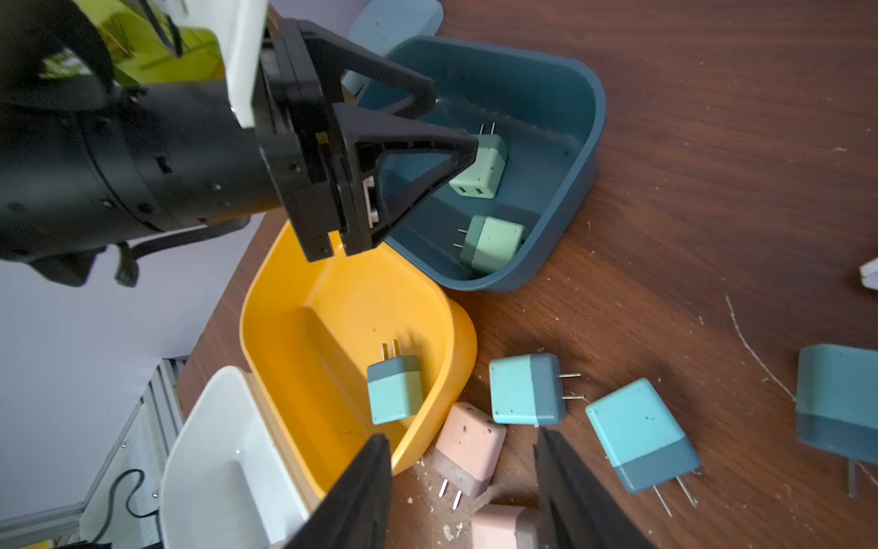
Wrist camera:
Question: Packing a shelf left to right in the order shown in the photo, does the teal-blue plug at (x=647, y=447) go in before or after the teal plug at (x=394, y=376)?
(A) after (B) before
Answer: (A) after

Question: Would at least one of these be false in the camera view: 'the teal plug at (x=394, y=376) is left of the gripper', 'the gripper is right of the teal plug at (x=394, y=376)'?
(A) yes (B) no
Answer: (B) no

